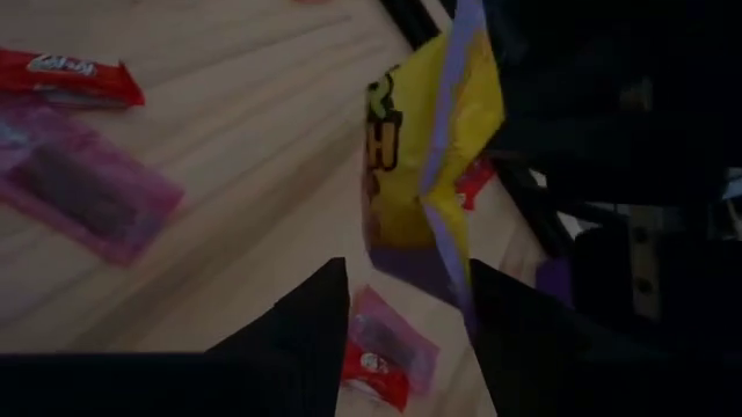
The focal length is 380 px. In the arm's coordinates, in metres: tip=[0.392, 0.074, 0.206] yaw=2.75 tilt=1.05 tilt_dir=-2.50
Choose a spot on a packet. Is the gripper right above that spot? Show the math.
Packet: pixel (73, 181)
Going straight down, the gripper lands at: (179, 351)
Error right in the image ≈ -0.087 m
Error up in the image ≈ 0.094 m
Image right, in the arm's axes = (cos(yaw), sin(yaw)) = (cos(2.75), sin(2.75)) = (-0.924, 0.382)
Image up, in the arm's axes = (-sin(yaw), cos(yaw)) = (-0.382, -0.924)
Move = error right × image right + error up × image up = -0.087 × (-0.924, 0.382) + 0.094 × (-0.382, -0.924) = (0.044, -0.120) m
Goal = tip + move = (0.392, 0.074) + (0.044, -0.120) = (0.436, -0.046) m
Length of the move = √(0.044² + (-0.120)²) = 0.128 m
Lined up (within 0.02 m)? 0.128 ≥ 0.02, so no
